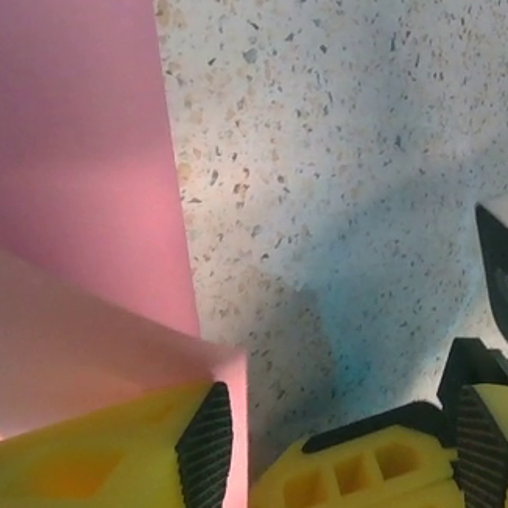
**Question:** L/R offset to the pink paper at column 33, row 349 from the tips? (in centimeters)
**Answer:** 5.2 cm to the left.

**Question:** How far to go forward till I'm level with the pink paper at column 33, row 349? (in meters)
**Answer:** 0.010 m.

